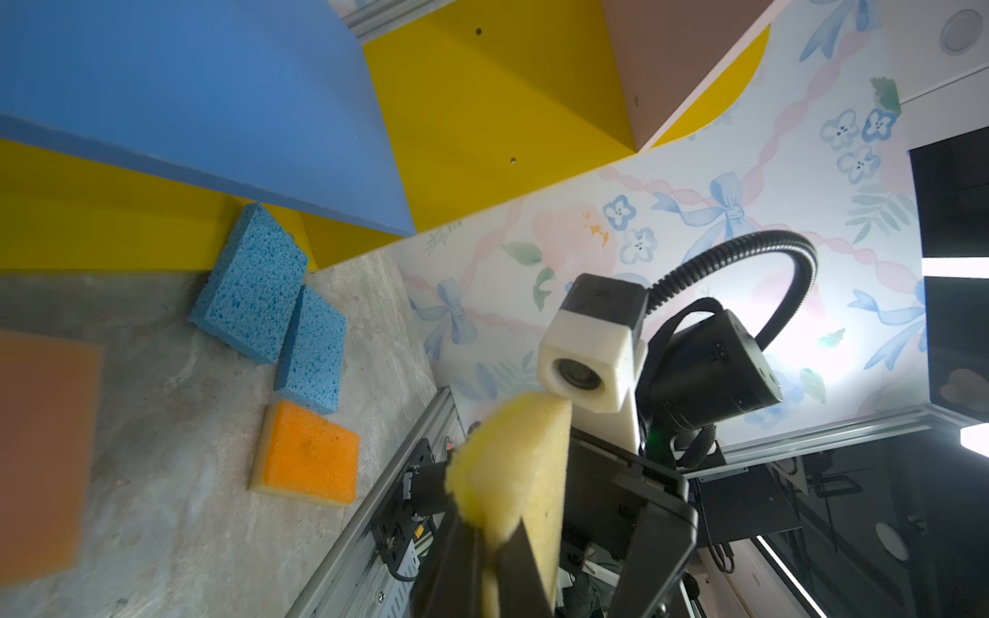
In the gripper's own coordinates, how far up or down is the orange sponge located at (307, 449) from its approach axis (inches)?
6.2 in down

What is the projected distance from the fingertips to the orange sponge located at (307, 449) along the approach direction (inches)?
about 6.9 in

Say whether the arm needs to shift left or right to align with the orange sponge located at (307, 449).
left

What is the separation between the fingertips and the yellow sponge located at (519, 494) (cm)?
about 1.8 cm

